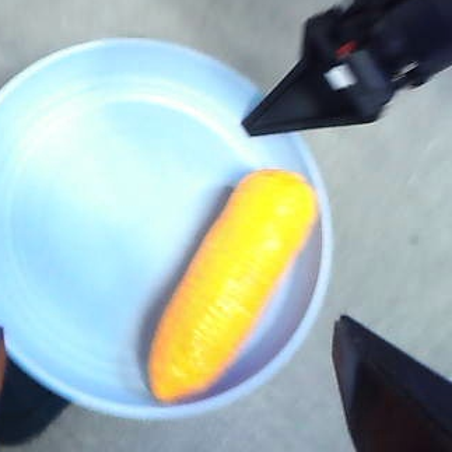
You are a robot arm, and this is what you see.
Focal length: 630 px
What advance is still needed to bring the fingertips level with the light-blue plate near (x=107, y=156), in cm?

I'd say 30.3 cm.

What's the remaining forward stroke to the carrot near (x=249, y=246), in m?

0.216 m from the fingertips.

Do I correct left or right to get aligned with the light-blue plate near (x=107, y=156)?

That's left.

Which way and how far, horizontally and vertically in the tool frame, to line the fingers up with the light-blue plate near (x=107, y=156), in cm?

Go 4.5 cm to the left and 6.1 cm down.

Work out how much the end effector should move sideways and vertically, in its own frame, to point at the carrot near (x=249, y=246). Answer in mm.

The sideways and vertical offset from the gripper's axis to the carrot near (x=249, y=246) is 43 mm to the right and 87 mm down.

